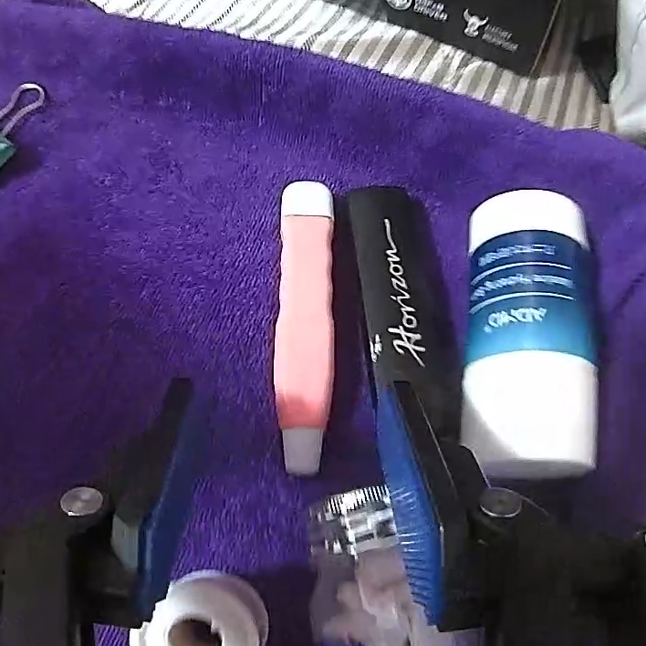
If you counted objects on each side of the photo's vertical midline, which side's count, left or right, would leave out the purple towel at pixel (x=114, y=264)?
Right.

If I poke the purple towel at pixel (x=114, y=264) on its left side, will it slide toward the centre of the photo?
Yes.

